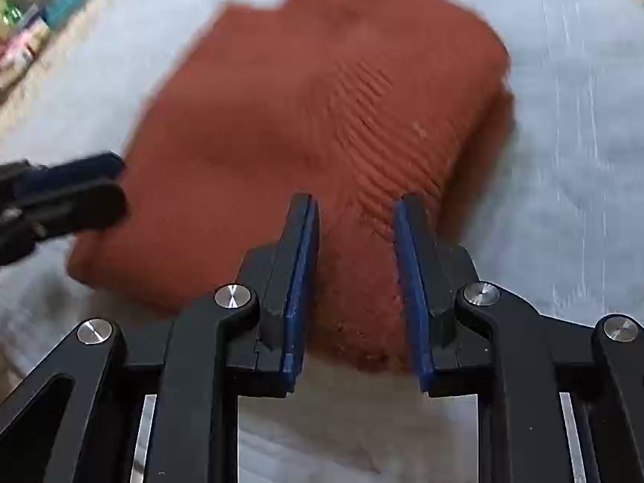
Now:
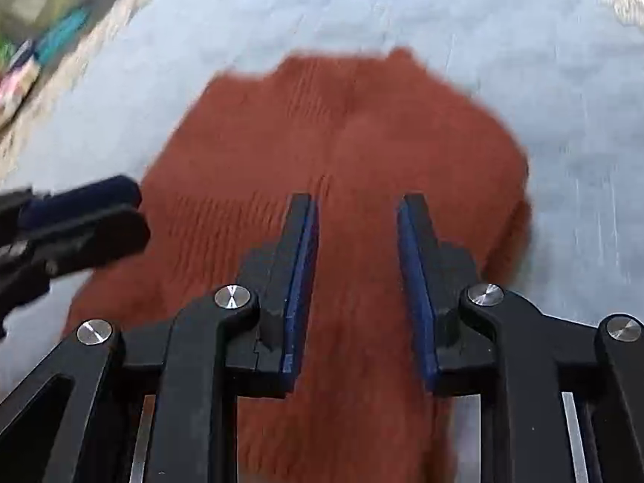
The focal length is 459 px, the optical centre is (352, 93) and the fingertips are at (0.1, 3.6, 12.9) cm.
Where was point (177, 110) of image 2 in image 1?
[186, 46]
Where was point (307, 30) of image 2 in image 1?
out of view
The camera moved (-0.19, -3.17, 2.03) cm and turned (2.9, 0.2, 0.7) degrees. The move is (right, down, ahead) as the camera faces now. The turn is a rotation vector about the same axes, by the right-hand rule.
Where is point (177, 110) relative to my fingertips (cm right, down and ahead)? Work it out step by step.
Same point in image 1: (186, 46)
Lens distortion: too large to triangulate
Estimated depth ≈ 33.4 cm
Right of the camera ≈ -13.4 cm
Down from the camera ≈ 1.3 cm
From the fingertips = (right, down, depth) - fingertips = (-13.4, 1.3, 33.4) - (0.1, 3.6, 12.9) = (-13.5, -2.3, 20.5) cm
Would the fingertips close on that exact spot? no
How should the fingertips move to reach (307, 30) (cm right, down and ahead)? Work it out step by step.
Same point in image 1: out of view, so can't triangulate
Estimated depth ≈ 34.5 cm
Right of the camera = (x - centre x) × depth / focal length = (307 - 352) × 34.5 / 459 = -3.4 cm
Down from the camera = (y - centre y) × depth / focal length = (30 - 93) × 34.5 / 459 = -4.7 cm
From the fingertips = (right, down, depth) - fingertips = (-3.4, -4.7, 34.5) - (0.1, 3.6, 12.9) = (-3.5, -8.3, 21.6) cm
Would the fingertips close on that exact spot? no
